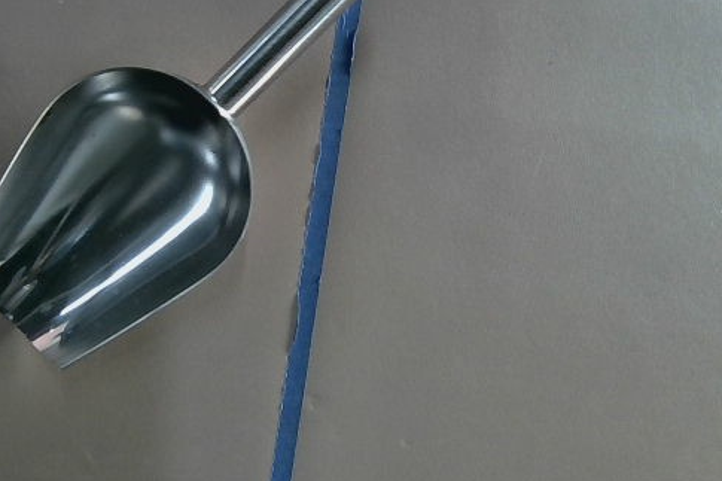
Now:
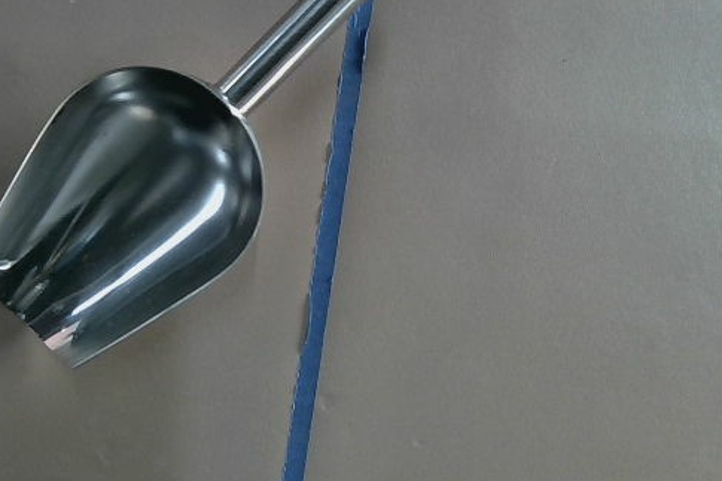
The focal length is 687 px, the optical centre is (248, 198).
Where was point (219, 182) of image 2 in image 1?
[208, 183]
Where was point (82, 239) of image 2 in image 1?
[70, 239]
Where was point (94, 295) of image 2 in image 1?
[82, 296]
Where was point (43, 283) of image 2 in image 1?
[31, 284]
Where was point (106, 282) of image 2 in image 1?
[94, 283]
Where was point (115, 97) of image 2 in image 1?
[103, 98]
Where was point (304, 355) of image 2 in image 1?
[292, 355]
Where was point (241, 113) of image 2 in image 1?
[230, 115]
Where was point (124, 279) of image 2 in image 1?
[112, 280]
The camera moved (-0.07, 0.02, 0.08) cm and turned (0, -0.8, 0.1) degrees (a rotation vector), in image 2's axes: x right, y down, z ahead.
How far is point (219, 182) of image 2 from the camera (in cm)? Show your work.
Same point in image 1: (208, 183)
Lens distortion: small
With the camera's turn undone = (208, 183) rotated by (0, 0.8, -0.1) degrees = (218, 183)
Parallax in x = 218 − 219 = -1 px, too small to triangulate
Depth by eye ≈ 29.3 cm
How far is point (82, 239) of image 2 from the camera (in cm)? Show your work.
Same point in image 1: (70, 239)
Lens distortion: small
With the camera's turn undone = (70, 239) rotated by (0, 0.8, -0.1) degrees = (80, 239)
Parallax in x = 80 − 82 = -2 px, too small to triangulate
Depth by eye ≈ 30.3 cm
